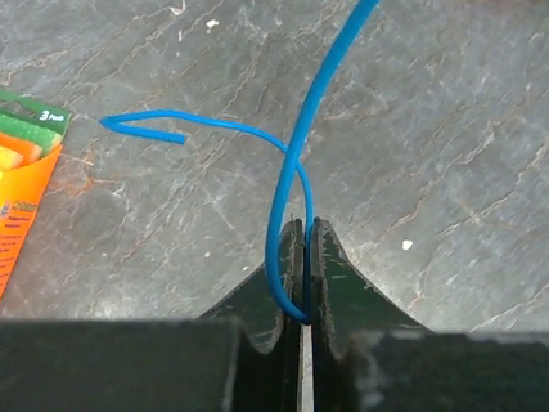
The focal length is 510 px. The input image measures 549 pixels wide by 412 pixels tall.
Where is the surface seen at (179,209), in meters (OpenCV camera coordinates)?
(-0.061, 0.002, 0.332)

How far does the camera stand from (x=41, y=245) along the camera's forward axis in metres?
0.322

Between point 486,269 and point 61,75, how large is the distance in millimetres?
318

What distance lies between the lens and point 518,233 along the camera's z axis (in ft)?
1.179

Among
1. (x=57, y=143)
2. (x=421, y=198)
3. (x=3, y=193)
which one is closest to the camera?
(x=3, y=193)

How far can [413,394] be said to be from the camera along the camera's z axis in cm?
3.1

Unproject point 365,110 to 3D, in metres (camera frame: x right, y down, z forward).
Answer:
(0.065, -0.068, 0.351)

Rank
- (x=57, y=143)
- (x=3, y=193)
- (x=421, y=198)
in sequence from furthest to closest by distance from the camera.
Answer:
(x=421, y=198), (x=57, y=143), (x=3, y=193)

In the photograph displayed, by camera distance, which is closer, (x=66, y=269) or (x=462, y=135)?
(x=66, y=269)

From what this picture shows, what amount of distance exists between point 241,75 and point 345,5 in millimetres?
93

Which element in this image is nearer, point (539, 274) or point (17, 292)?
point (17, 292)

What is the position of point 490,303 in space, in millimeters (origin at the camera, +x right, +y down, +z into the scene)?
(154, 69, 353)

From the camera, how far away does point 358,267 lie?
1.127 feet

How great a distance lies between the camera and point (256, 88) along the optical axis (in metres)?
0.343

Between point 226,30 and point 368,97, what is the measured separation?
10.9 centimetres

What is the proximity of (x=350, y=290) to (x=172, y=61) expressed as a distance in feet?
0.915

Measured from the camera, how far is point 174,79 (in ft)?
1.104

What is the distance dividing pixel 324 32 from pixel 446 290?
0.202m

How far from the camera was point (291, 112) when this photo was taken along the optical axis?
0.345m

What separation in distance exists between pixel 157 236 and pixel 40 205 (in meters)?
0.073

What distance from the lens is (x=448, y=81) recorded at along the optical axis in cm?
36.0

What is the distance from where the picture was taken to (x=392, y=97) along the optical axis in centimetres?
35.4

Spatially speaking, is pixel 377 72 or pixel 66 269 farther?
pixel 377 72
